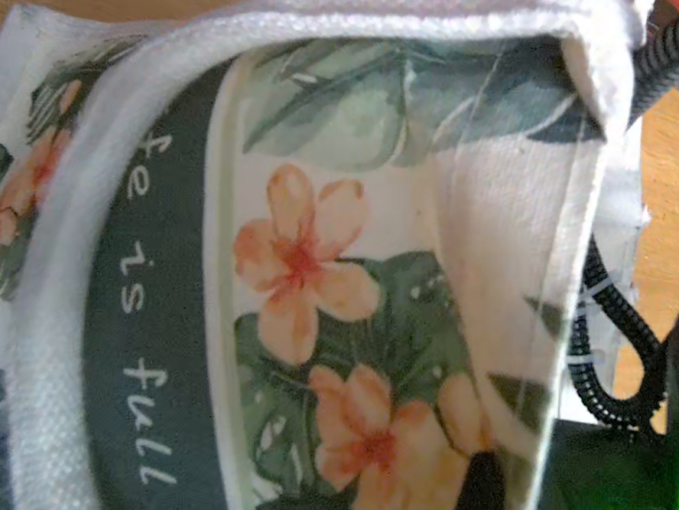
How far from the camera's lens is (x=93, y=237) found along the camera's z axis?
6.81 inches

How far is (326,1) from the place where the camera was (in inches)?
4.41

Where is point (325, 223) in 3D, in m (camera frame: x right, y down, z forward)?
(-0.002, -0.007, 0.120)

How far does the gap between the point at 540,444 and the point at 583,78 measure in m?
0.055

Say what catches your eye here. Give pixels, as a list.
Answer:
- tote bag [541, 231]

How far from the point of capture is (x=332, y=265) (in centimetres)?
11.9

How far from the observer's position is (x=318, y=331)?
0.394ft

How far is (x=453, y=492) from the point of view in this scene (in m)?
0.092

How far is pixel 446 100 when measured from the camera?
9.8cm

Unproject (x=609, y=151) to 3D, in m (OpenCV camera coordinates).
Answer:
(0.044, -0.016, 0.076)

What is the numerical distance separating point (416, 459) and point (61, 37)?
31.2 cm

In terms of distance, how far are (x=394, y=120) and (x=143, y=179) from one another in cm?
8.0

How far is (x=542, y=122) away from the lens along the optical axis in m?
0.083

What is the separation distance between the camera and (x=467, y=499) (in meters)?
0.077
